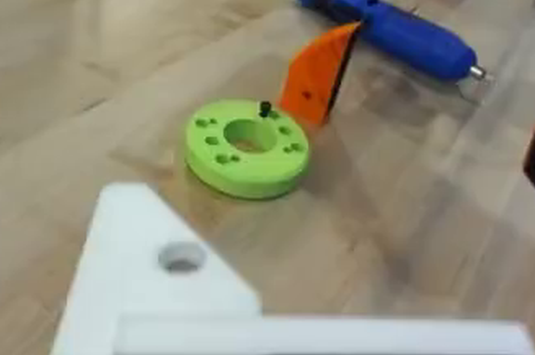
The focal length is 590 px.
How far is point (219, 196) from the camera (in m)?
0.391
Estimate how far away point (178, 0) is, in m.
0.600
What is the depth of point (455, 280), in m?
0.374
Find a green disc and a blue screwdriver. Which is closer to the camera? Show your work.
Green disc: pixel (247, 147), depth: about 43.2 cm
Blue screwdriver: pixel (416, 41), depth: about 56.1 cm
Comparison: 43.2 < 56.1
Closer: green disc
